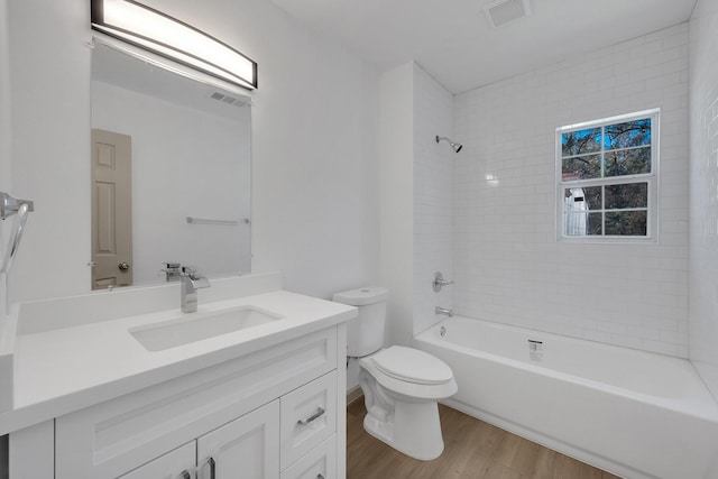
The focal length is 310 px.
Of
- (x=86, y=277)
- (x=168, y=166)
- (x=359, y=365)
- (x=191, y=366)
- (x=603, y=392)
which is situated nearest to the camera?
(x=191, y=366)

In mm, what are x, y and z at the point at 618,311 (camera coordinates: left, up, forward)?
(-1847, -511, 2191)

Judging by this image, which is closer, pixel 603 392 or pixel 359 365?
pixel 603 392

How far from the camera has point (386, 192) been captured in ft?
8.23

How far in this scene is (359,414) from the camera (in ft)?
6.94

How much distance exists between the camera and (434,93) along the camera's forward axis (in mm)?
2652

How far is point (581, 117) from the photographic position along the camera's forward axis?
2324mm

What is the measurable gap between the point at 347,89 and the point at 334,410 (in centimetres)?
203

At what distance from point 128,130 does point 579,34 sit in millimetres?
2697

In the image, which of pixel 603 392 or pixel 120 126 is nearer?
pixel 120 126

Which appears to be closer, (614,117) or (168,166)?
(168,166)

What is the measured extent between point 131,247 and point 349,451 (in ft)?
5.12

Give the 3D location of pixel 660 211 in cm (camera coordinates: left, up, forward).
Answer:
(-200, 19, 205)

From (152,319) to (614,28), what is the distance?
308 centimetres

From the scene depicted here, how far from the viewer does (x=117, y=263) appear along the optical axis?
1.20 metres

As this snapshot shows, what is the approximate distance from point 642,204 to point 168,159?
2935mm

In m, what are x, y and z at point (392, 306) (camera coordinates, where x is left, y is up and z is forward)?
(-0.26, -0.54, 2.46)

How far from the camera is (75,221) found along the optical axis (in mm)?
1115

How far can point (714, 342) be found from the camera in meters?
1.48

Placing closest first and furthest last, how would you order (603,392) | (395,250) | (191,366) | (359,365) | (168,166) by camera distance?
(191,366) < (168,166) < (603,392) < (359,365) < (395,250)

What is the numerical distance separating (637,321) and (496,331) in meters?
0.92

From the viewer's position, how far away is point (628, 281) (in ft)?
7.08

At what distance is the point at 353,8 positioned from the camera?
5.90ft
